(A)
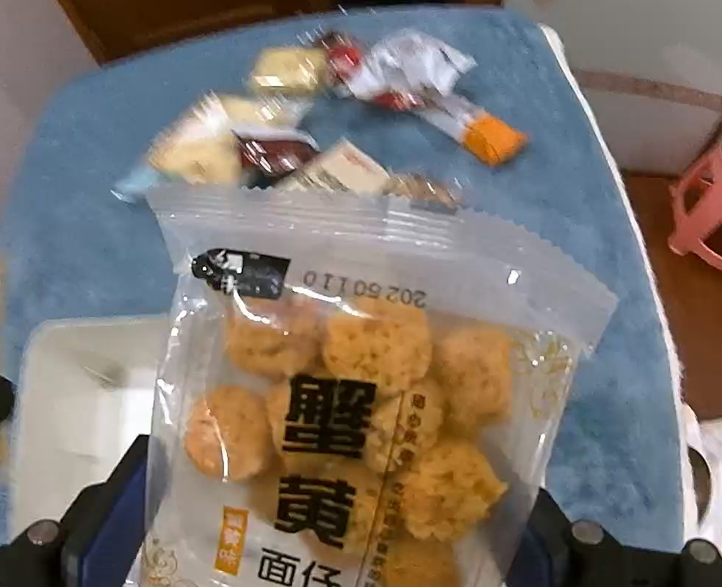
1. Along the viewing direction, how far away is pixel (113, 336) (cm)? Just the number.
26.7
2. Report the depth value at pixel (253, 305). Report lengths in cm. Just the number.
8.9
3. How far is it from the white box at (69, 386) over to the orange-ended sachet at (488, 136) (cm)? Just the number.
39.4
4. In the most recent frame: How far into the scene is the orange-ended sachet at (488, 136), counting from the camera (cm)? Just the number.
36.2
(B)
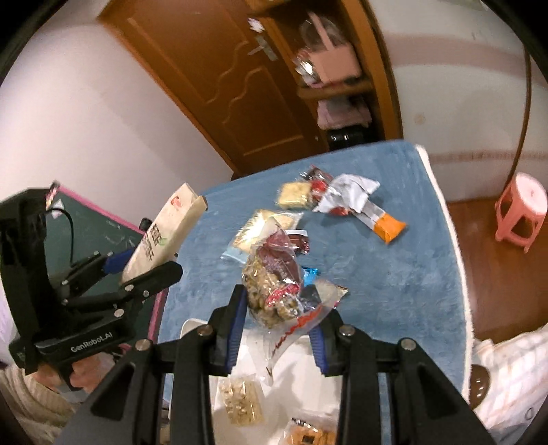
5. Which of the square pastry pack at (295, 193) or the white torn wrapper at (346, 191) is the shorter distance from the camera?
white torn wrapper
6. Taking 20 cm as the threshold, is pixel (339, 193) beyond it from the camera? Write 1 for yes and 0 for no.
1
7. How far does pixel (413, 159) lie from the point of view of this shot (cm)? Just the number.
37.2
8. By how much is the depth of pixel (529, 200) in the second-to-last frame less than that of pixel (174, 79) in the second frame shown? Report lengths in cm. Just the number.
69.9
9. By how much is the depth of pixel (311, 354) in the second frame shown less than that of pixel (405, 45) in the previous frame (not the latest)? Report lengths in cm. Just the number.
5.3
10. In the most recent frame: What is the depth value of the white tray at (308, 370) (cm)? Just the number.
27.9
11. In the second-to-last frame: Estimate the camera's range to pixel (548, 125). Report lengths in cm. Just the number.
38.9
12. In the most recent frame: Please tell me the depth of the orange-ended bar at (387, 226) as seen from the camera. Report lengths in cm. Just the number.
31.9
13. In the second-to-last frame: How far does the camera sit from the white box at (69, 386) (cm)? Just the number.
27.7
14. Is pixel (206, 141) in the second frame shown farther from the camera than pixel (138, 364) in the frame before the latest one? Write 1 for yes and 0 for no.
1
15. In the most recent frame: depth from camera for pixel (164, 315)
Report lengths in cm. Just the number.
49.4
